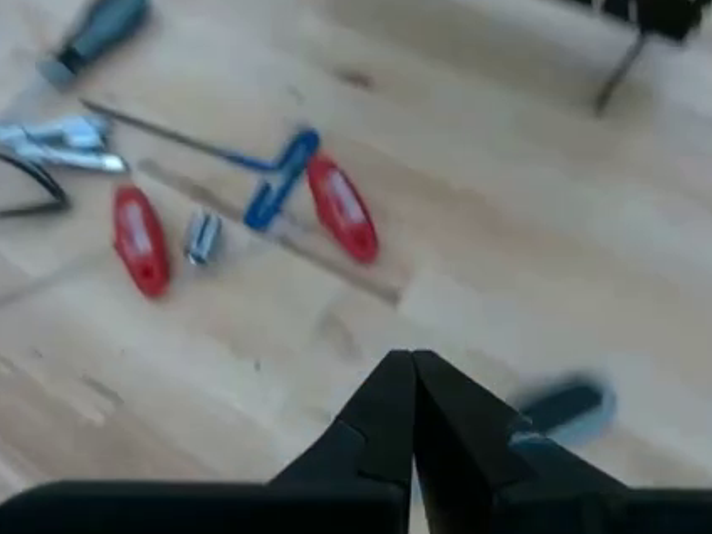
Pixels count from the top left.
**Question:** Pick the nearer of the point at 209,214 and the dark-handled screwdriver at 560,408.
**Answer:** the dark-handled screwdriver at 560,408

